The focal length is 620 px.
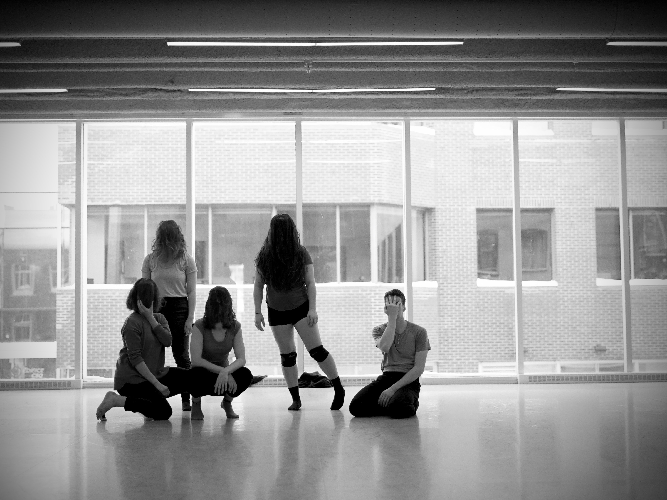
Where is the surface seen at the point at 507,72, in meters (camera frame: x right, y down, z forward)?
(1.60, -1.63, 5.77)

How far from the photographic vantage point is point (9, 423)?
446cm

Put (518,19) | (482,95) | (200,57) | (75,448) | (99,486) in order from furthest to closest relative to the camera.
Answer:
(482,95) → (200,57) → (518,19) → (75,448) → (99,486)

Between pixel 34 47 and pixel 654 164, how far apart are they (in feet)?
21.2

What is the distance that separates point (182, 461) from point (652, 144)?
20.9 ft

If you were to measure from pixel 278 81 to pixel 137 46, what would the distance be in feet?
4.62

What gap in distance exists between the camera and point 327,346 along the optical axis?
6.95 meters

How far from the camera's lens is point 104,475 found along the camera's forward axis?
116 inches

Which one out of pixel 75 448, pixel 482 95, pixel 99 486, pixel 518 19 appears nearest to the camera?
pixel 99 486

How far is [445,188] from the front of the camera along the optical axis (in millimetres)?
7146

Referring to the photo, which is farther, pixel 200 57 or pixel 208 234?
pixel 208 234

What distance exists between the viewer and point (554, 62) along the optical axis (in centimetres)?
544

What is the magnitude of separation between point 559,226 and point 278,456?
4.96 meters

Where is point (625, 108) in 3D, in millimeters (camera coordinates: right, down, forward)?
(3102, -1502, 6679)

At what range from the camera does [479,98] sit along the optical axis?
6.42 m

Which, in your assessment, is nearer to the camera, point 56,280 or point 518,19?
point 518,19

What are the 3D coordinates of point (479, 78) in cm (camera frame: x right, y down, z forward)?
(135, -158, 578)

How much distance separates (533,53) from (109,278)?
15.9 ft

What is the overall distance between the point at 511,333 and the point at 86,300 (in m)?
4.75

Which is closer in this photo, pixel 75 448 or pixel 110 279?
pixel 75 448

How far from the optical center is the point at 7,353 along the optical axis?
673 centimetres

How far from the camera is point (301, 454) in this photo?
11.0ft

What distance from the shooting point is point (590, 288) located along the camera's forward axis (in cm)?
706
